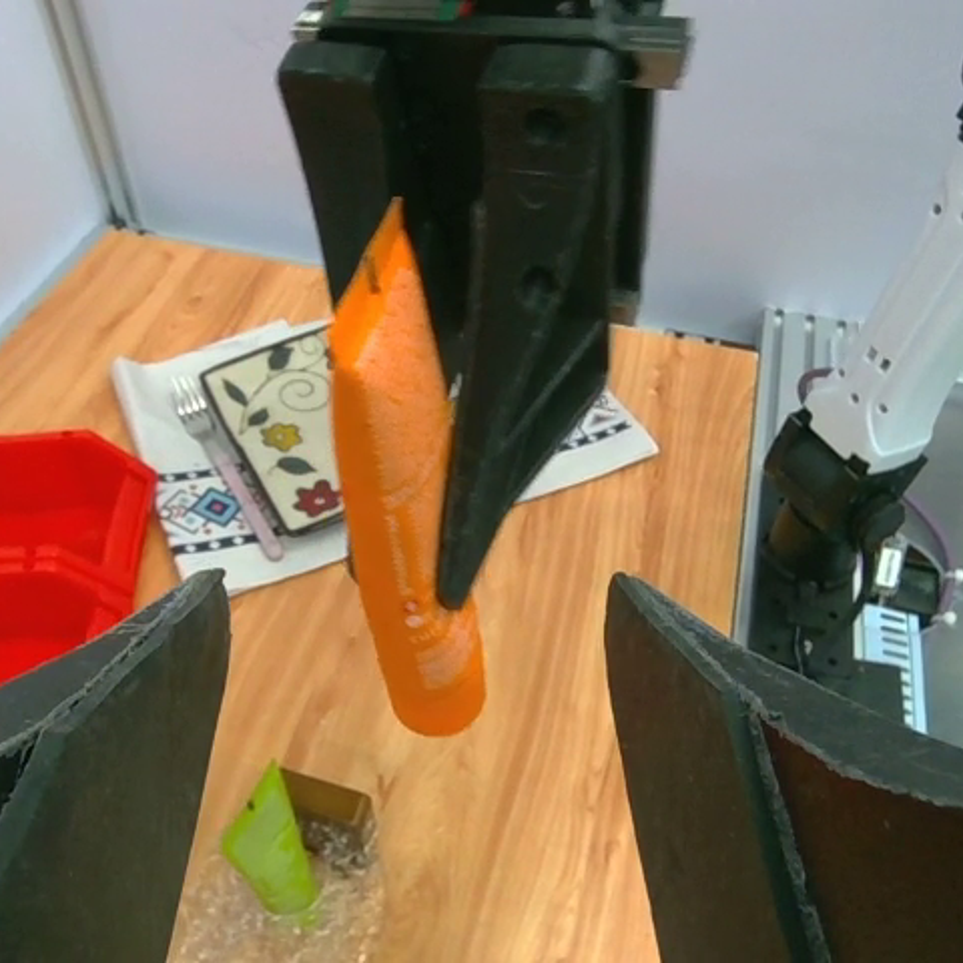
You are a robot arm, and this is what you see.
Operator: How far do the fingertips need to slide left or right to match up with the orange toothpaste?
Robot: left by 5 millimeters
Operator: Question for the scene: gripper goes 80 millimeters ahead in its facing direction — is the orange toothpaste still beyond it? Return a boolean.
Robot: false
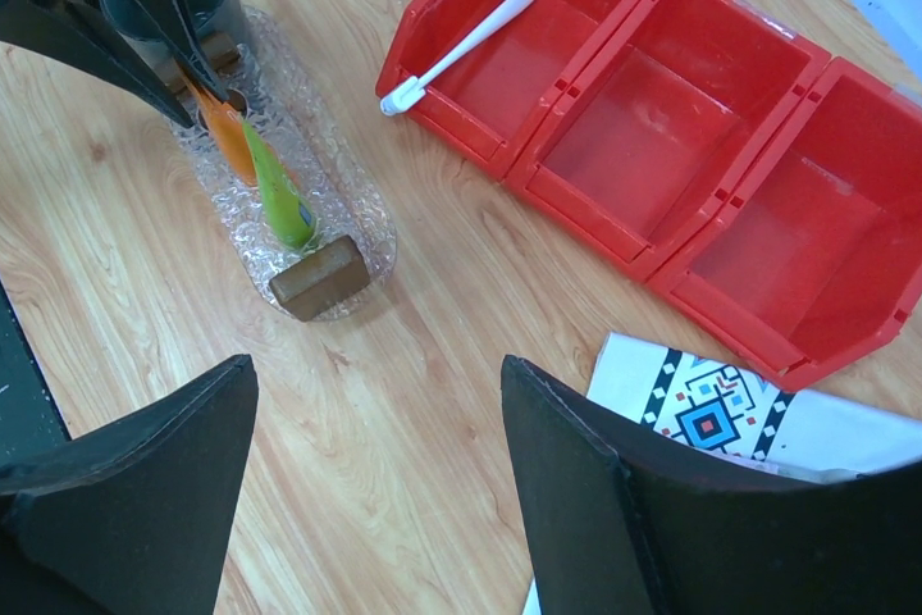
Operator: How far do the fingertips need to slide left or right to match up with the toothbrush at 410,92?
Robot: right by 26 millimeters
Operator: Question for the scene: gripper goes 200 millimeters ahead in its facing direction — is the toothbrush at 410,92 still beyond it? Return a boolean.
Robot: true
